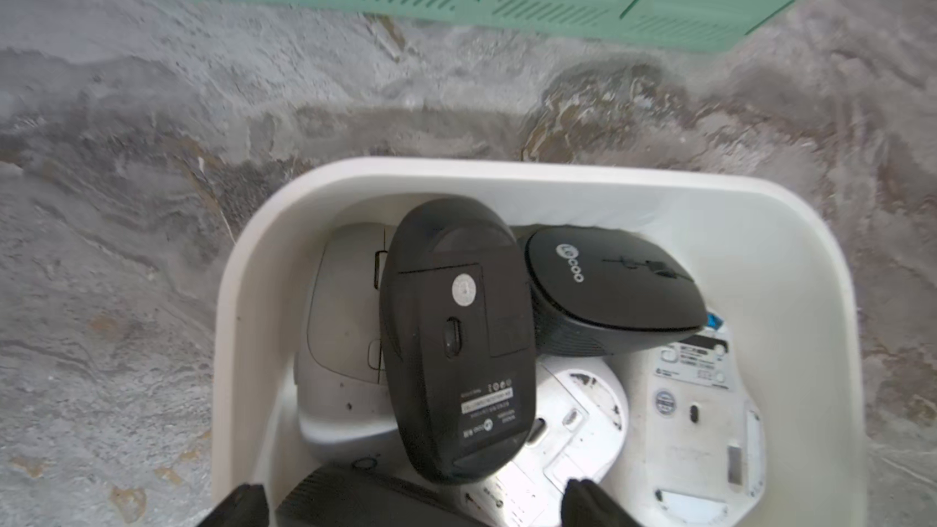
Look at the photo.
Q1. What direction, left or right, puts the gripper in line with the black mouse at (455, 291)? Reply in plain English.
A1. Pretty sure it's right.

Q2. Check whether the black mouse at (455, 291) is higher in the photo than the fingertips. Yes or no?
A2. Yes.

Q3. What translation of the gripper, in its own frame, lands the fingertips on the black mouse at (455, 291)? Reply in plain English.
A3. Move the gripper 1.3 cm to the right, 3.0 cm up and 4.8 cm forward.

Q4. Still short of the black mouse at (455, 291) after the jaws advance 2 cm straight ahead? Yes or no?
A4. Yes.

